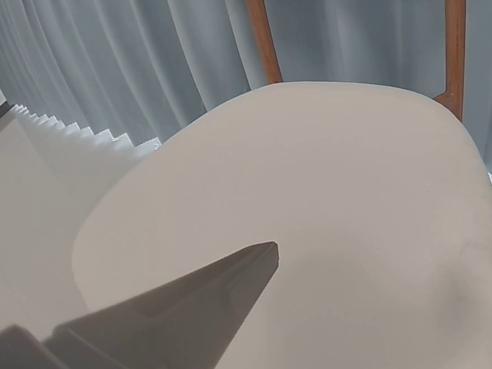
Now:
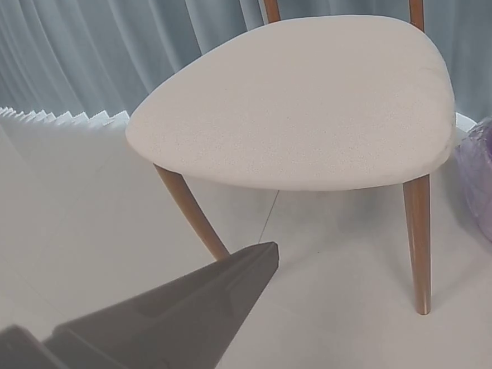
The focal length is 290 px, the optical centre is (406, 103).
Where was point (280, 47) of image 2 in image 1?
[262, 142]
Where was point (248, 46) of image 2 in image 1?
[223, 132]
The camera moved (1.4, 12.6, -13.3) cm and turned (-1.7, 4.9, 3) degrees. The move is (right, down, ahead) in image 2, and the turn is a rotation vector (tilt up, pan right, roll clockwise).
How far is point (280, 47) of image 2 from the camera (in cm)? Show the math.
In image 1: (262, 142)
Lens distortion: too large to triangulate
Depth by eye ≈ 40.5 cm
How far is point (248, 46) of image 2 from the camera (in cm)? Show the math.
In image 1: (223, 132)
Lens distortion: too large to triangulate
Depth by eye ≈ 41.3 cm
